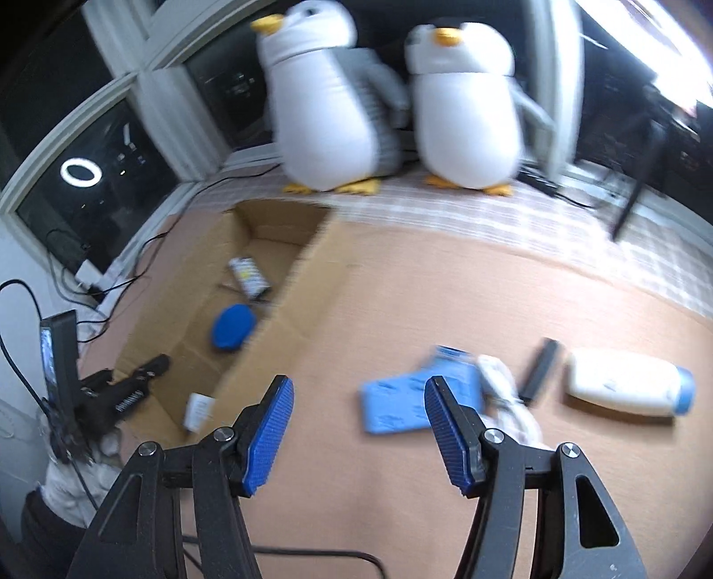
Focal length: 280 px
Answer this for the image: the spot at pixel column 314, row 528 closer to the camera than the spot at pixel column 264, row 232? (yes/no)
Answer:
Yes.
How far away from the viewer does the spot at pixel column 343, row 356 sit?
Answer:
22.0 centimetres.
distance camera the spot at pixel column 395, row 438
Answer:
17.2 centimetres.
